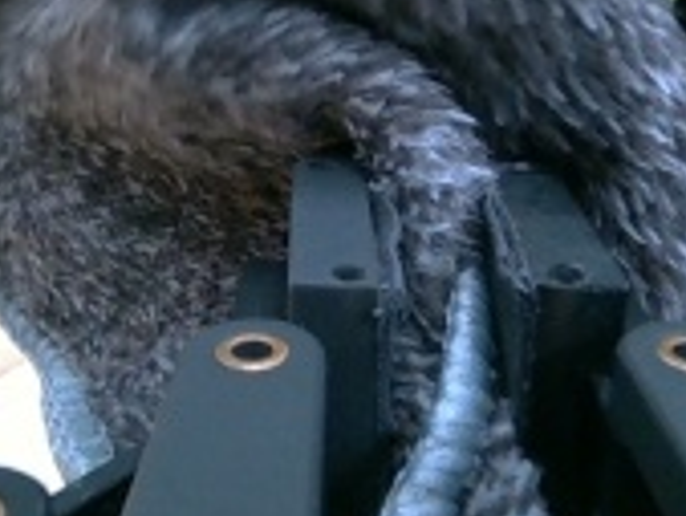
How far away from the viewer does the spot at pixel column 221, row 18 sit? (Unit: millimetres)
100 mm
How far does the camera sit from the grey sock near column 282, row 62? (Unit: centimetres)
9.7 cm
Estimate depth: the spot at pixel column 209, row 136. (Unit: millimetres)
107 mm
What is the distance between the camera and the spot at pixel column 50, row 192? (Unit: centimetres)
13.5 cm
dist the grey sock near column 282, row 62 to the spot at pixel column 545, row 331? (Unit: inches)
1.6 in
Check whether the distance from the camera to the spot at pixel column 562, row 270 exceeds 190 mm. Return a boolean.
False
